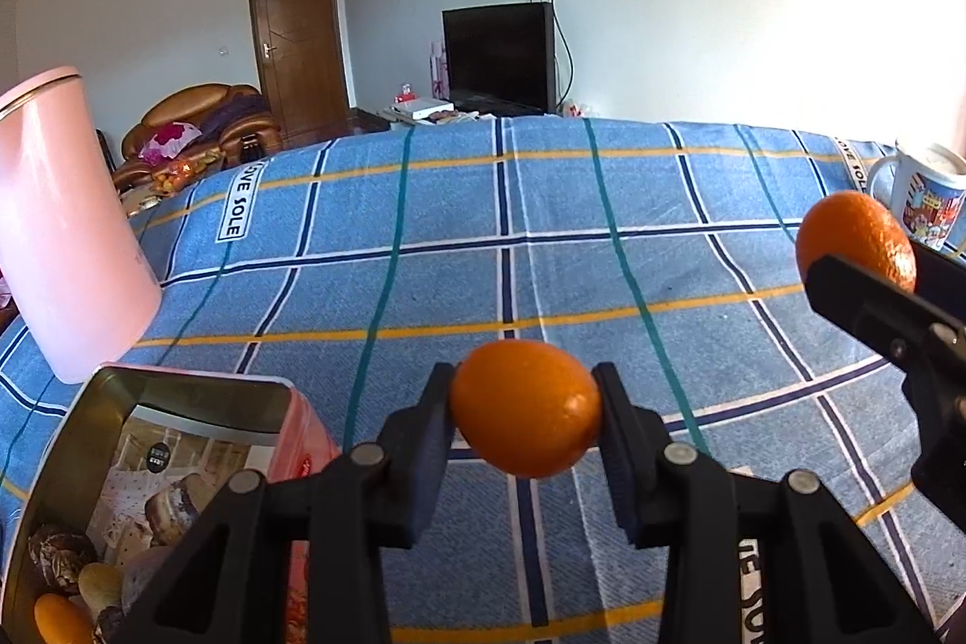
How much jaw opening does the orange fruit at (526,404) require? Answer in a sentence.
Edge to edge, the orange fruit at (526,404) spans 37 millimetres.
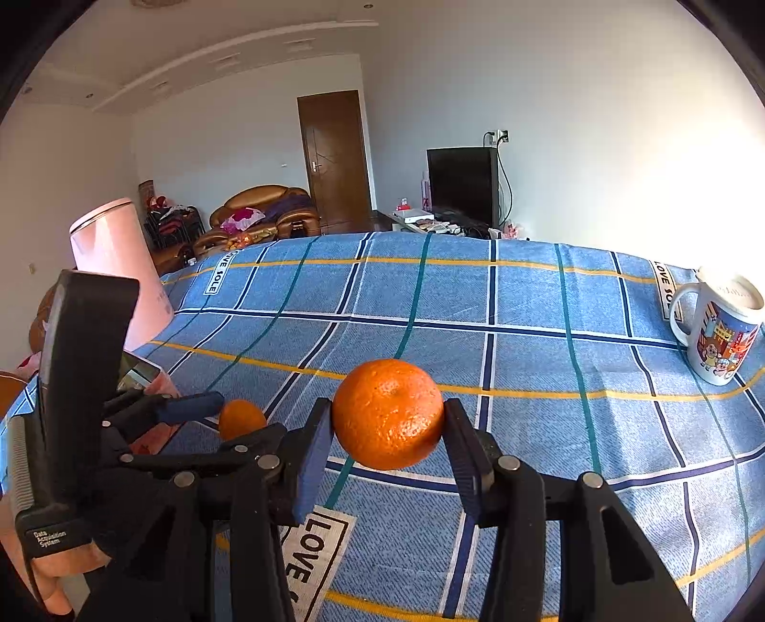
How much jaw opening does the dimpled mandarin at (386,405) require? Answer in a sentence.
Edge to edge, the dimpled mandarin at (386,405) spans 42 millimetres.
